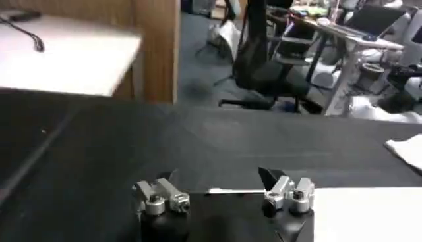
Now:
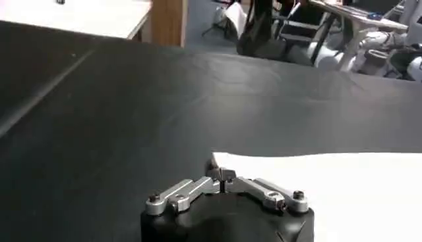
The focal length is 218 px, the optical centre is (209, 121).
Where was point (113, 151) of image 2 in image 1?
out of view
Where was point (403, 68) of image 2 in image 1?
[401, 85]
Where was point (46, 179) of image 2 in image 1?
out of view
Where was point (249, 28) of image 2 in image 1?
[243, 51]
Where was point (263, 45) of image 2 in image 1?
[259, 69]
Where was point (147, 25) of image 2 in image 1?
[138, 59]
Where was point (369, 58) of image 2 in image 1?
[364, 71]
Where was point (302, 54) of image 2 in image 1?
[299, 75]
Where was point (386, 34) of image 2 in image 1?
[381, 51]
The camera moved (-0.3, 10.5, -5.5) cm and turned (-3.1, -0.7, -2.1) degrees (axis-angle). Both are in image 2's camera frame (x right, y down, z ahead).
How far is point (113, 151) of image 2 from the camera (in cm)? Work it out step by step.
In image 1: out of view, so can't triangulate
Estimated depth ≈ 23.5 cm
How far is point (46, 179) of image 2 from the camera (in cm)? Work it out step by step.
In image 1: out of view, so can't triangulate
Estimated depth ≈ 19.7 cm
